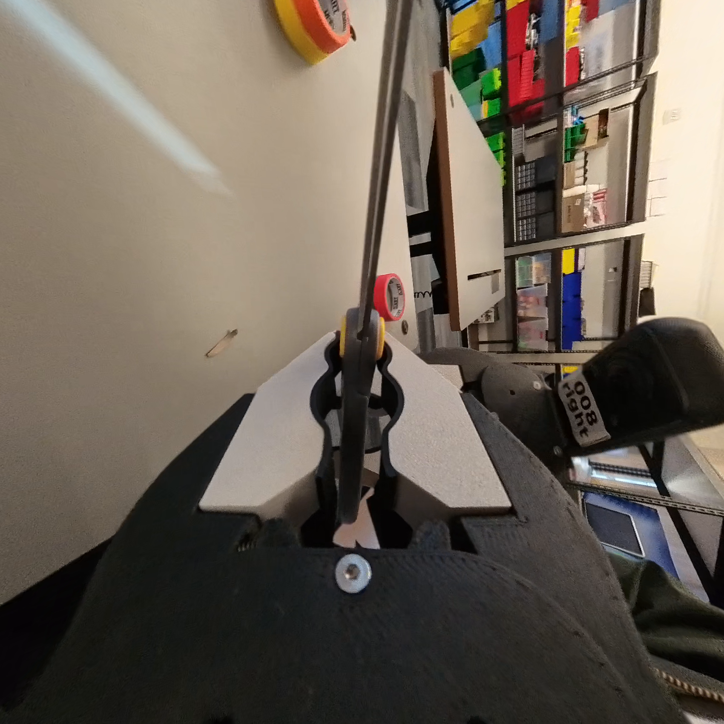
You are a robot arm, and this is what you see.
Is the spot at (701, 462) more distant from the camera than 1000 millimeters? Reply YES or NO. YES
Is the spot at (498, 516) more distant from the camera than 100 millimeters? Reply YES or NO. NO
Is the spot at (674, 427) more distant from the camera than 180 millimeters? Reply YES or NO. NO
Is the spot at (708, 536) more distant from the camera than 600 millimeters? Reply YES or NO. YES
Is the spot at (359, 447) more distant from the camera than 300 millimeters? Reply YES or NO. NO
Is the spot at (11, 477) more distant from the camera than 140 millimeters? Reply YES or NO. YES
